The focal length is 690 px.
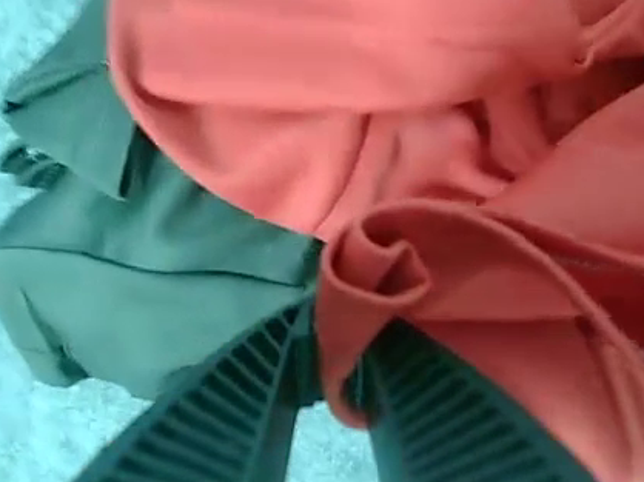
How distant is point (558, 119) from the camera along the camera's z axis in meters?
0.18

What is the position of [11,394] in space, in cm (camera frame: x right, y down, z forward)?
(-12.2, 6.0, 29.2)

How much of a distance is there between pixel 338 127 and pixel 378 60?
0.067 ft

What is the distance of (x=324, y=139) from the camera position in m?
0.18

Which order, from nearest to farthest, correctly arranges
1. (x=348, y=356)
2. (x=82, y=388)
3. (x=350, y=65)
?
(x=348, y=356), (x=350, y=65), (x=82, y=388)

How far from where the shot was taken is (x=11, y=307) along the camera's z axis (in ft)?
0.82

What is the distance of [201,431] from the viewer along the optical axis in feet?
0.32

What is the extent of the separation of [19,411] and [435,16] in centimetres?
23.2

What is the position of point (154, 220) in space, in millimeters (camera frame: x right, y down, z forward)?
(-47, -6, 200)

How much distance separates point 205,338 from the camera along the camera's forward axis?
206 mm

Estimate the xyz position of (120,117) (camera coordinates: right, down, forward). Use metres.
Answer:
(-0.053, -0.033, 0.186)

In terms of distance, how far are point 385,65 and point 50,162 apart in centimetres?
10.9

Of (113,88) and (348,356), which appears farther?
(113,88)

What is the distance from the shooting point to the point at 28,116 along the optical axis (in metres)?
0.22

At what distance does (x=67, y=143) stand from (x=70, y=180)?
0.070 feet

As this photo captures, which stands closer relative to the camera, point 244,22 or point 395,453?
point 395,453

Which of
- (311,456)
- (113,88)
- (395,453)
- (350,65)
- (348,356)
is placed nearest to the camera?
(395,453)

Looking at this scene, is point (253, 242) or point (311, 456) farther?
point (311, 456)

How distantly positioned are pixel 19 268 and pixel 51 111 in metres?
0.05

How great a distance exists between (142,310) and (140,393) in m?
0.03

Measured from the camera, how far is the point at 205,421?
99 mm

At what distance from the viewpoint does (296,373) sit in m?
0.12

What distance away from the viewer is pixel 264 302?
205 millimetres
